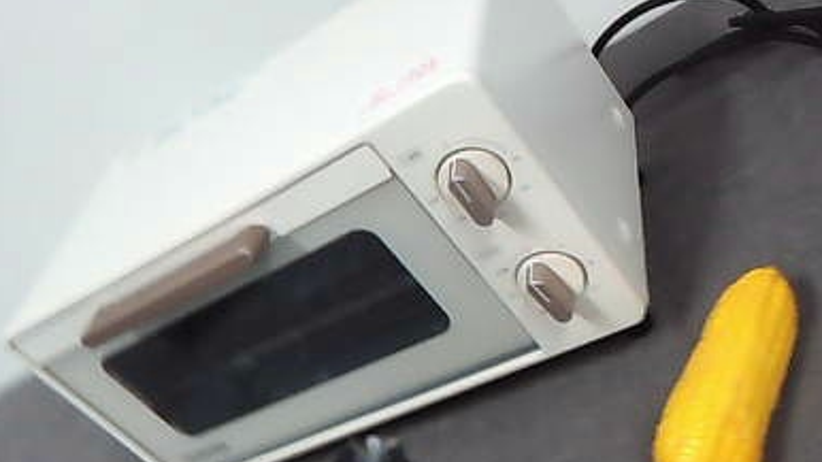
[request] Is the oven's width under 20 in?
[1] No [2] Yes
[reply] [2]
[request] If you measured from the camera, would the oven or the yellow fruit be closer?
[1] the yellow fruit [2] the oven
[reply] [1]
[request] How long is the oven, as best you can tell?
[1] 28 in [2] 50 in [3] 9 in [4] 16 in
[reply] [4]
